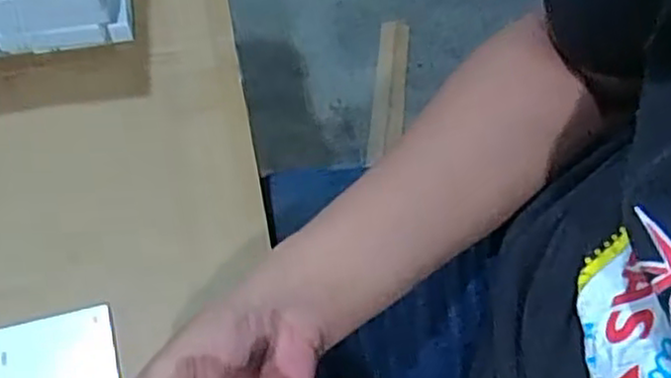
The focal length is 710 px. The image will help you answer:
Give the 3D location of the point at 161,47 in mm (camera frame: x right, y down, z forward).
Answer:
(-148, -120, 605)

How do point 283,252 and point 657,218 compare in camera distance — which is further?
point 283,252

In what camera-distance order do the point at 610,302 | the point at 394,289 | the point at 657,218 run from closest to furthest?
1. the point at 657,218
2. the point at 610,302
3. the point at 394,289

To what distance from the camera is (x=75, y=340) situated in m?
0.482

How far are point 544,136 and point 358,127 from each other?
1.079m

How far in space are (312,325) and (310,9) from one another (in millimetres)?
1277

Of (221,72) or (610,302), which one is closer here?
(610,302)

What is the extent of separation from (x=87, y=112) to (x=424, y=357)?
331mm

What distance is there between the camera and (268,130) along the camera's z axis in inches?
55.84

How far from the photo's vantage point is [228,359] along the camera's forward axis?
341mm

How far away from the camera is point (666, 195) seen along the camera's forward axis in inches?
11.17

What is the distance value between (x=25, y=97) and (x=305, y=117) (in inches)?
36.21

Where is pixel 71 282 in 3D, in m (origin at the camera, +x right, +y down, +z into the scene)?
(-0.193, 0.068, 0.506)

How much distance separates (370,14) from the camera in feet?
5.316

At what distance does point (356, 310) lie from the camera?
392mm

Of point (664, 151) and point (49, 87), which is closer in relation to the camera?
point (664, 151)

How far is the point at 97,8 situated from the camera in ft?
1.794

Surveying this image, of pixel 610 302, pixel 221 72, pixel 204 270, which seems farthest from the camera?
pixel 221 72

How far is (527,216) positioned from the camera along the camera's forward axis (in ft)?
1.414

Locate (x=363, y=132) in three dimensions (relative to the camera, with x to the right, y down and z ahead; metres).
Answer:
(0.058, -0.118, 1.512)

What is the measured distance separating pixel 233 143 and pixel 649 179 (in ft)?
1.116

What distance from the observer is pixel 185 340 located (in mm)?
342

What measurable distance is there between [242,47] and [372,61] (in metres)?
0.304
